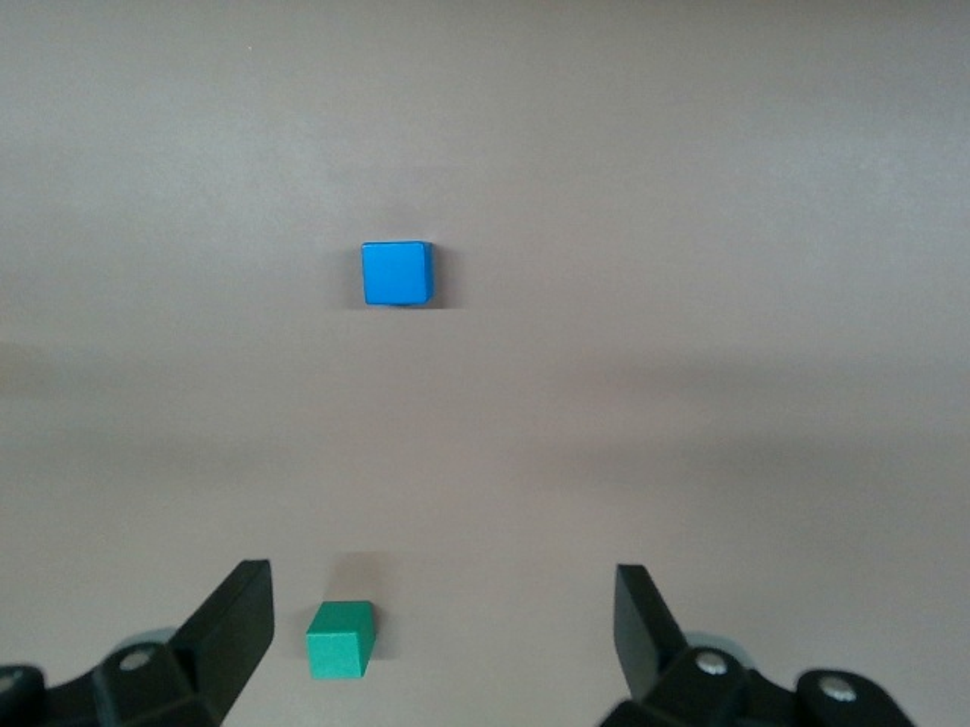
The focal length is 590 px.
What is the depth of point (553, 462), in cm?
54.7
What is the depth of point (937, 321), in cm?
51.1
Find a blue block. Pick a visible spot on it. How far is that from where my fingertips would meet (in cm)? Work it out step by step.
Where the fingertips would meet: pixel (450, 579), depth ≈ 16.4 cm
Blue block: pixel (399, 268), depth ≈ 46.4 cm
Ahead = object depth - fingertip depth = 46.4 - 16.4 = 30.0 cm
Right of the fingertips ≈ -6.0 cm
Down from the fingertips ≈ -13.6 cm
Straight-line distance = sqrt(ahead^2 + right^2 + down^2) = sqrt(30.0^2 + (-6.0)^2 + (-13.6)^2) = 33.5 cm
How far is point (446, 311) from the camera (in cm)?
52.0
